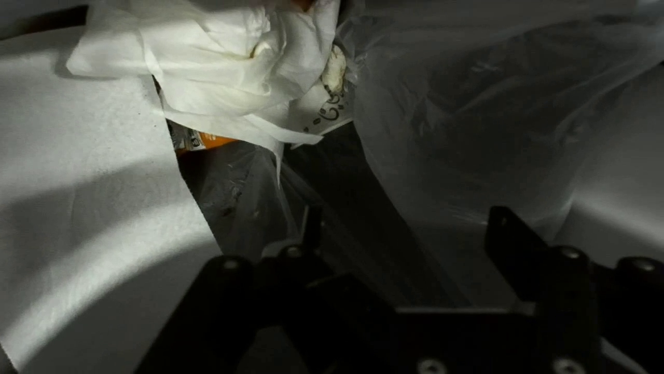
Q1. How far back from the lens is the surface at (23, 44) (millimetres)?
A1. 237 mm from the camera.

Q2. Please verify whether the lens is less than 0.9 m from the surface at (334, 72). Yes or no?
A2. yes

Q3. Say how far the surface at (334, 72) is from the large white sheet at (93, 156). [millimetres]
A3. Just about 215 mm.

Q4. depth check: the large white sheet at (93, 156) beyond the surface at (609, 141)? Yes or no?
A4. yes

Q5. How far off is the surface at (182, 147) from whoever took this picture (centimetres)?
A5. Maybe 38.3 cm.

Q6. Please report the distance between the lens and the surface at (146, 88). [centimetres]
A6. Its depth is about 28.9 cm.

